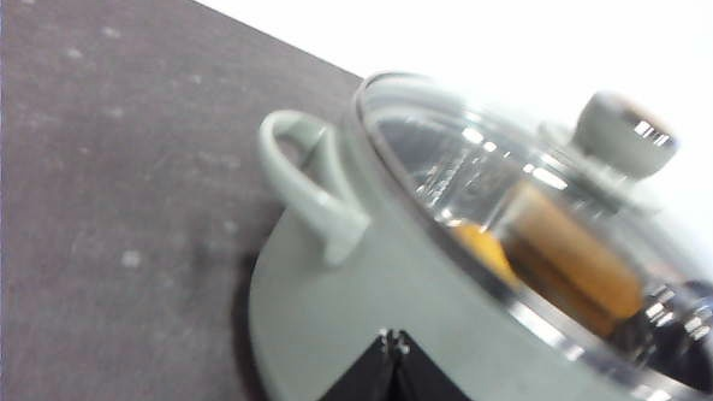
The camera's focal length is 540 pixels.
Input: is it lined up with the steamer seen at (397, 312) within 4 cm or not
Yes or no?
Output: Yes.
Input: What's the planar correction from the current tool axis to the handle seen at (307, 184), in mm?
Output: Left by 31 mm, up by 21 mm.
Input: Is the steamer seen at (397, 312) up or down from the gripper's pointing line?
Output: Down.
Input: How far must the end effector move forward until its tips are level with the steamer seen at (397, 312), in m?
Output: 0.062 m.
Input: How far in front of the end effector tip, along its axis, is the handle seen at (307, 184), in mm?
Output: 78 mm.
